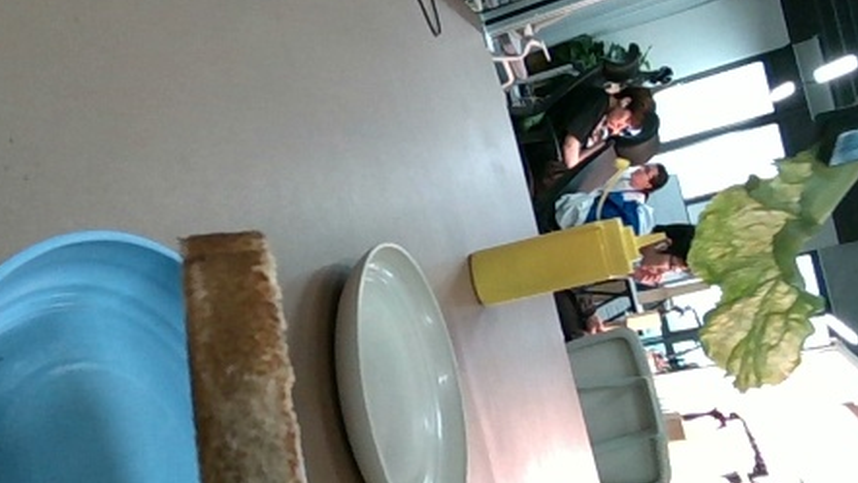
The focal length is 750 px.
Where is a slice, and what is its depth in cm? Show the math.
Position in the image: (245, 404)
Edge pixels: (196, 433), (298, 423)
Apparent size = sqrt((298 - 196)**2 + (433 - 423)**2) = 102 px
Physical size ~ 1.7 cm
Depth = focal length * physical size / apparent size = 750 * 1.7 / 102 = 12.5 cm
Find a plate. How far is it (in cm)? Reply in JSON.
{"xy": [24, 462], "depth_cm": 21.9}
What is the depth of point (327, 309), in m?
0.465
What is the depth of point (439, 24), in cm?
105.0
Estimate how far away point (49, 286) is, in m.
0.237
